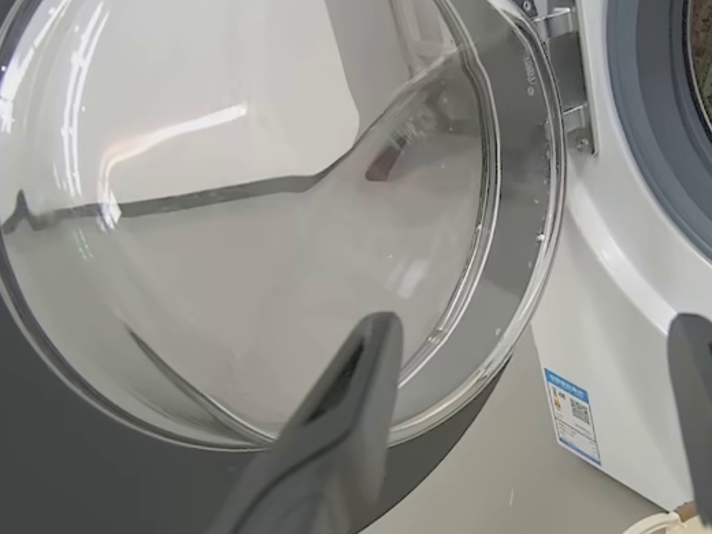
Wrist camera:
1. What's the 3D distance the spot at column 597, row 333 to the spot at column 567, row 36 in centimeters? Roughly is fine.
Approx. 27 cm.
2. Find the depth of the spot at column 511, row 418. [centimeters] Roughly is fine.
Approx. 87 cm.
3. Of the spot at column 567, row 36 and the spot at column 593, row 522, which lies nearer to the camera?
The spot at column 567, row 36.
4. What's the depth of the spot at column 618, row 479 in this frame in centimeters? Roughly is fine.
Approx. 68 cm.
5. depth from camera for the spot at column 675, row 19
[centimeters] Roughly is fine.
Approx. 47 cm.
6. How far from the camera would you say the spot at column 597, row 333 is in centimeters? Roughly is fine.
Approx. 59 cm.
7. Tell me the distance from the camera to the spot at column 637, row 37. [centimeters] Roughly is fine.
Approx. 45 cm.
